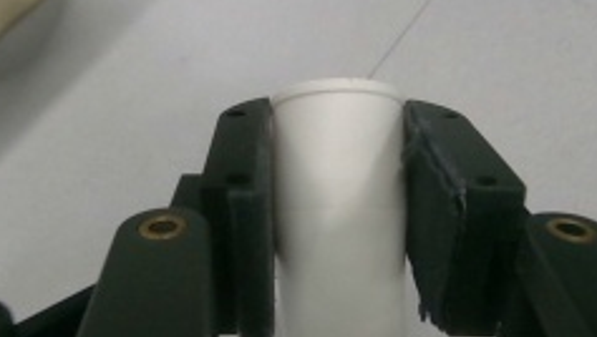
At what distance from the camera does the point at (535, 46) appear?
19.7 cm.
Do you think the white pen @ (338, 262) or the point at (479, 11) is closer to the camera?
The white pen @ (338, 262).
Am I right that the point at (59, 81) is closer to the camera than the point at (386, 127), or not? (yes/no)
No.
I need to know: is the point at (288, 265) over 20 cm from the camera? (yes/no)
No.
